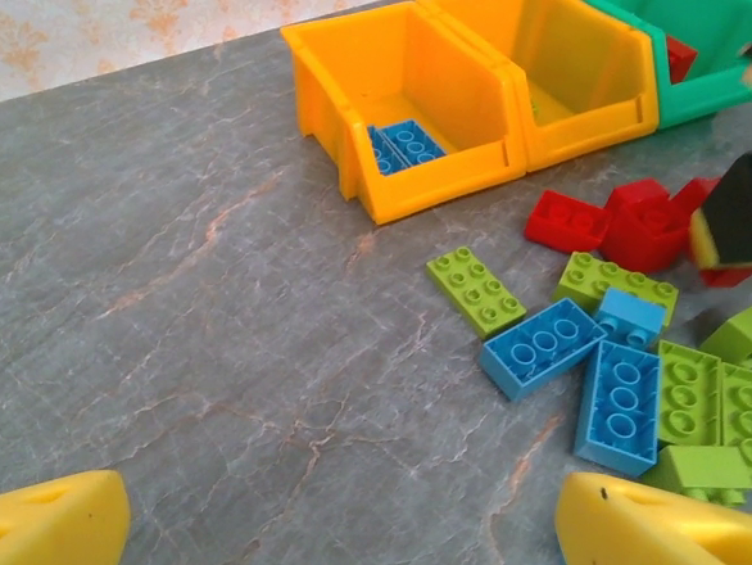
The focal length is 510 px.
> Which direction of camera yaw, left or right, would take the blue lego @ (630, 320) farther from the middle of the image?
left
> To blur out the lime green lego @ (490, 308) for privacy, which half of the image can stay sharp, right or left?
left
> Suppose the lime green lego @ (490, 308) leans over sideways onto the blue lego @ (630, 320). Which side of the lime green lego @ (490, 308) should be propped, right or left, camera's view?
right
